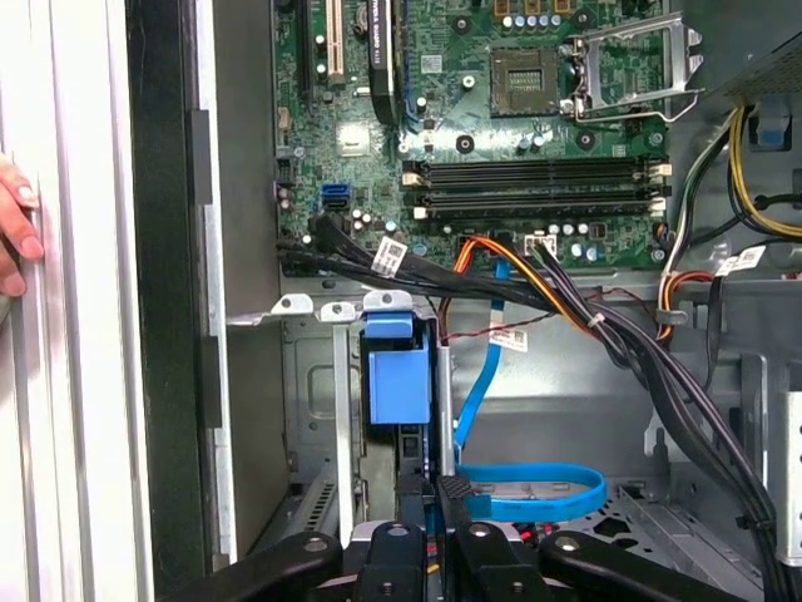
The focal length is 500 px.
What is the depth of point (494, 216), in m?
0.306
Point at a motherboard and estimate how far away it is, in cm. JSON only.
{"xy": [430, 131], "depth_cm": 31.5}
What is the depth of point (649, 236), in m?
0.312
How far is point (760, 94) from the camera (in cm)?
27.8
